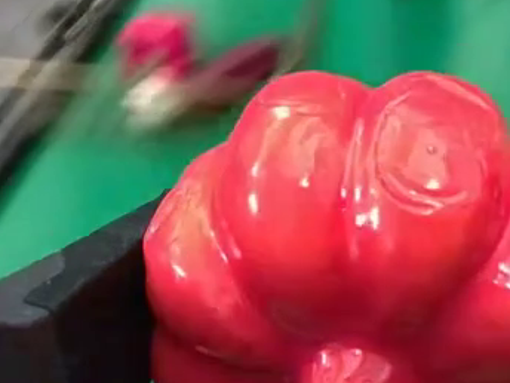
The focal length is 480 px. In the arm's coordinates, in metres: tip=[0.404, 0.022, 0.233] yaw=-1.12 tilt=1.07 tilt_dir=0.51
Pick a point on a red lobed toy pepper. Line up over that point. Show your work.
Red lobed toy pepper: at (381, 226)
Going straight down, the gripper lands at: (362, 211)
Error right in the image ~ 0.003 m
Error up in the image ~ -0.026 m
Image right, in the arm's axes = (cos(yaw), sin(yaw)) = (cos(-1.12), sin(-1.12)) = (0.436, -0.900)
Image up, in the arm's axes = (-sin(yaw), cos(yaw)) = (0.900, 0.436)
Move = error right * image right + error up * image up = 0.003 * (0.436, -0.900) + (-0.026) * (0.900, 0.436) = (-0.022, -0.014) m
New position = tip + move = (0.404, 0.022) + (-0.022, -0.014) = (0.382, 0.008) m
Distance to move = sqrt((-0.022)**2 + (-0.014)**2) = 0.026 m
Lined up before the move (within 0.02 m)? 0.026 >= 0.02, so no
